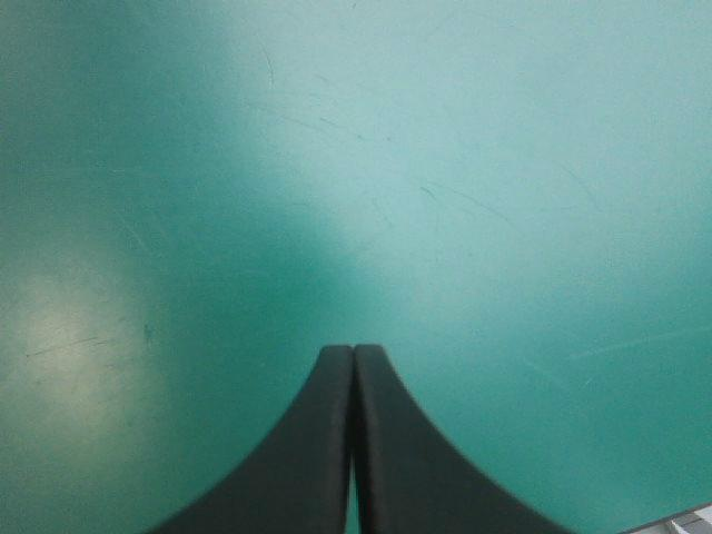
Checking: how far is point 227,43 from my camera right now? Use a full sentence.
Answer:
Measured from the camera, point 227,43 is 0.205 m away.
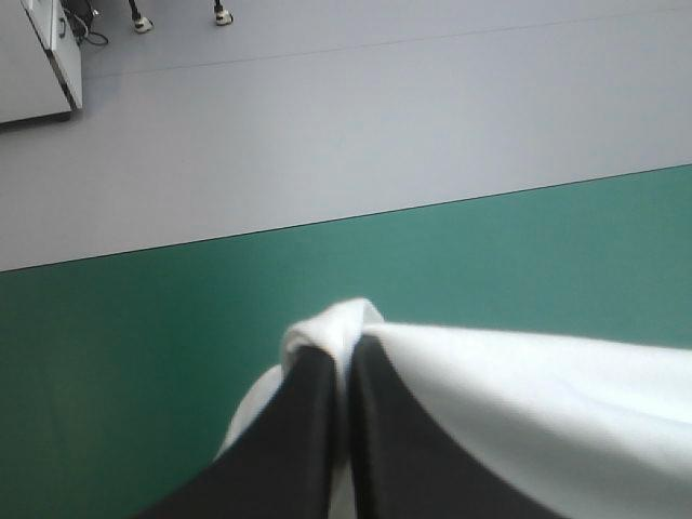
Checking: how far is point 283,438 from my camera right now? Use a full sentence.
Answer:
Measured from the camera, point 283,438 is 0.077 m away.
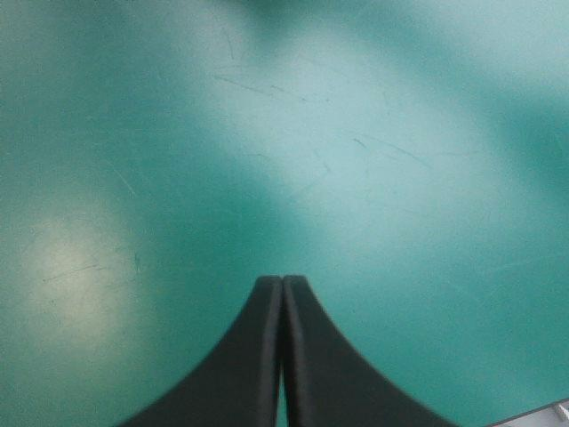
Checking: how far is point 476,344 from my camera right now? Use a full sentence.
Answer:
Measured from the camera, point 476,344 is 0.271 m away.
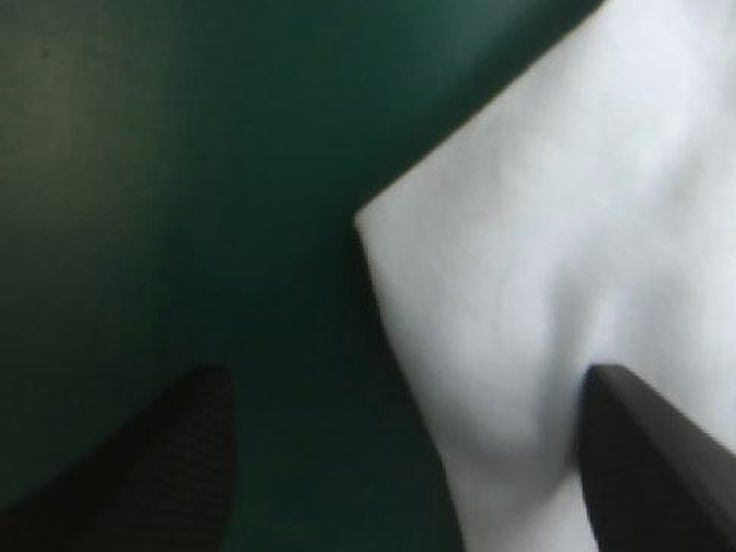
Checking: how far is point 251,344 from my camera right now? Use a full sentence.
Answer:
Measured from the camera, point 251,344 is 0.139 m away.
